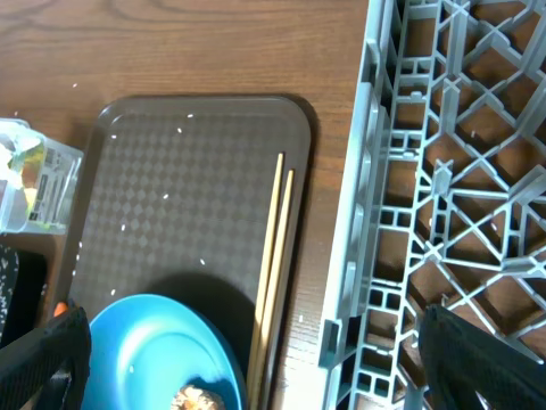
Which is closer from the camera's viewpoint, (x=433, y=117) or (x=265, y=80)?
(x=433, y=117)

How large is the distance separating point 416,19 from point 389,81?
8.2 cm

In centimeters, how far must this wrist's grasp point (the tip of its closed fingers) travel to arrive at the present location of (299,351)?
25.9

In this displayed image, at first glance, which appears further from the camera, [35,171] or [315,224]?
[35,171]

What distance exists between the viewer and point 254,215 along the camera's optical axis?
371mm

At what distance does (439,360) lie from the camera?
72mm

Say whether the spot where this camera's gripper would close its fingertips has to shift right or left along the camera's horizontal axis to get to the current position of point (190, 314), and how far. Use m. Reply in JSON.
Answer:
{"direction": "left", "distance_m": 0.071}

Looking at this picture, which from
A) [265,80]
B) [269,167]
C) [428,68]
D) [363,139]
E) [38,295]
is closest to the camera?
[363,139]

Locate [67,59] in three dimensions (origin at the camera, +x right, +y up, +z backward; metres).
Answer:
(-0.310, 0.219, -0.540)

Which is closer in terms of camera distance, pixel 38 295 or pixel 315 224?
pixel 315 224

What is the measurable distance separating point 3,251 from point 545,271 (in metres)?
0.59

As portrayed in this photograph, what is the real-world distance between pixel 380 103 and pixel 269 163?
129mm

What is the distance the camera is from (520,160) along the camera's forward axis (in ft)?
0.96

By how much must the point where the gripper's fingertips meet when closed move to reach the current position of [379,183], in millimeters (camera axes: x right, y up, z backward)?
(91, 52, -211)

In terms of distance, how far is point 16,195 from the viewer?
0.39m

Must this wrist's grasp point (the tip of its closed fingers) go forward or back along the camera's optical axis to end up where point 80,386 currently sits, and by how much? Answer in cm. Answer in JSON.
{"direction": "back", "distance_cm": 2.2}

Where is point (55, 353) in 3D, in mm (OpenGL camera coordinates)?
(-42, -28, -69)

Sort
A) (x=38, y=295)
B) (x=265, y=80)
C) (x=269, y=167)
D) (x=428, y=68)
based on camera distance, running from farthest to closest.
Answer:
(x=38, y=295) > (x=265, y=80) > (x=269, y=167) > (x=428, y=68)

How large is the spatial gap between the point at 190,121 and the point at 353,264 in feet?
0.86

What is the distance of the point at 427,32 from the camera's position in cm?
33.5

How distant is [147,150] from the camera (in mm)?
440

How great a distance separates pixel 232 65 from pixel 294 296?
10.41 inches

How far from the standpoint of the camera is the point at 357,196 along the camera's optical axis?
9.76 inches

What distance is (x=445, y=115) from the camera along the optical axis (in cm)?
27.4

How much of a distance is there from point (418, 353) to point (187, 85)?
0.42 meters

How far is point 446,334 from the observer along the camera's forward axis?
3.06 inches

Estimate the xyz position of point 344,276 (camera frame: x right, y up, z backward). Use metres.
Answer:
(0.045, -0.046, -0.239)
